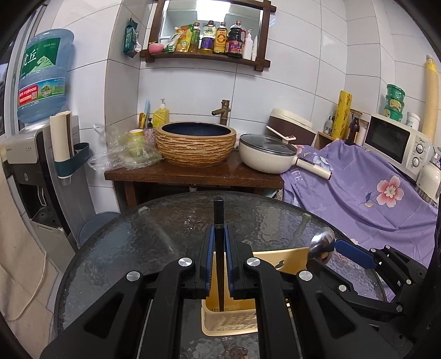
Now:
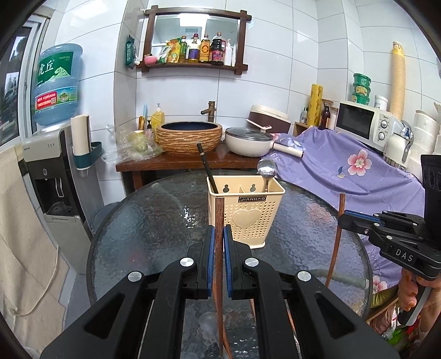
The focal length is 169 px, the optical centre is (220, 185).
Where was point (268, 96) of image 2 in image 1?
[291, 99]
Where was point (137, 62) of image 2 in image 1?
[138, 49]
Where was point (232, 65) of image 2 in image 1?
[252, 59]
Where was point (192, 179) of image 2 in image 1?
[191, 205]
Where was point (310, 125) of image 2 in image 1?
[336, 138]
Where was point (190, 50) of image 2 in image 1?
[203, 38]
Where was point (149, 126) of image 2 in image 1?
[150, 125]
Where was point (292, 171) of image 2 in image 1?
[315, 194]
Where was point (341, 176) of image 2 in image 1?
[368, 205]
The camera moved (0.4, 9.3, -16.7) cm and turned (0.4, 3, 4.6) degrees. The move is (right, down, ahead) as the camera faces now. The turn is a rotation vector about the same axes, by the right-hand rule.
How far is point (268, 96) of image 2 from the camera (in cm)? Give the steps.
Match in image 1: (291, 99)
Lens distortion: too large to triangulate
Depth ~ 116.2 cm
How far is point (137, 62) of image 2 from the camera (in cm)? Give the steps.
Match in image 1: (138, 49)
Lens distortion: too large to triangulate
Depth ~ 67.8 cm
